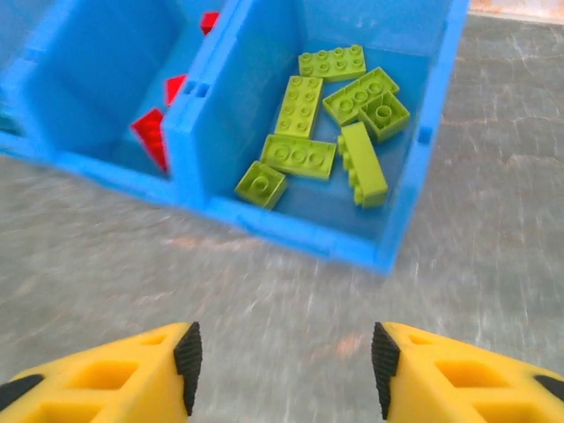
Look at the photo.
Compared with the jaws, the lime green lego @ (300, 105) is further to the right in the image.
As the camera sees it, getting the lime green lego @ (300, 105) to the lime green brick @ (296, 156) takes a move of 4 mm left, 49 mm down and 12 mm back.
